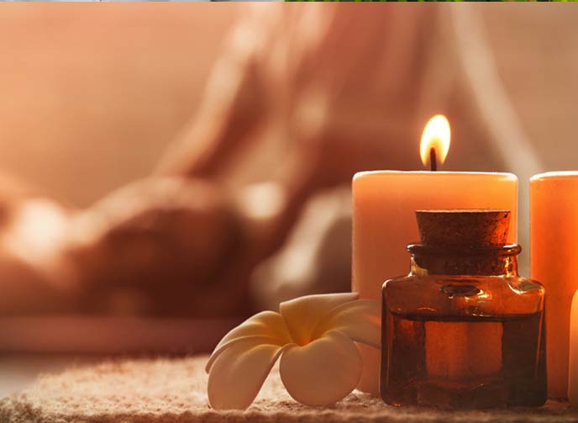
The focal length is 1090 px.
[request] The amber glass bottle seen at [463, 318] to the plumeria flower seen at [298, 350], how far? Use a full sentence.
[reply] The segment joining the amber glass bottle seen at [463, 318] and the plumeria flower seen at [298, 350] has a length of 0.061 meters.
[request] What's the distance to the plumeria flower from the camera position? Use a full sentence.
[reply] The photo places the plumeria flower at a depth of 0.400 meters.
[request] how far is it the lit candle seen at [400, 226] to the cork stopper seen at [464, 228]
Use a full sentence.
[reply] The 3D distance between the lit candle seen at [400, 226] and the cork stopper seen at [464, 228] comes to 0.051 meters.
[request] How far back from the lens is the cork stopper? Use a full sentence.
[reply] The z-distance from the camera to the cork stopper is 0.396 meters.
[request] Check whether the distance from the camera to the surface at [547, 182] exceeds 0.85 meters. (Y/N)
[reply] N
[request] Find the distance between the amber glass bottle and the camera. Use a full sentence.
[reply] The camera is separated from the amber glass bottle by 0.394 meters.
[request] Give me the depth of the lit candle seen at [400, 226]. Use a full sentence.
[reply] The estimated depth of the lit candle seen at [400, 226] from the camera is 0.444 meters.
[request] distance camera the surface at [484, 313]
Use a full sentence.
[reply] The range from the camera to the surface at [484, 313] is 0.393 meters.
